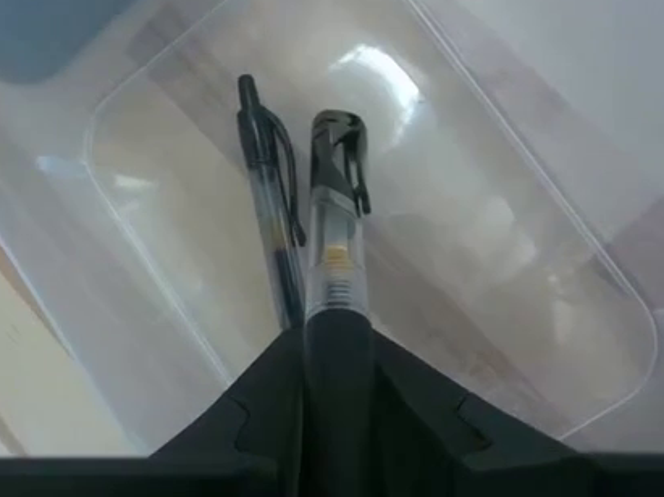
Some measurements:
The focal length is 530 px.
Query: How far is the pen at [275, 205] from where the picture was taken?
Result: Approximately 6.6 inches
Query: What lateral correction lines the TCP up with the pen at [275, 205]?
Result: 0.5 inches to the left
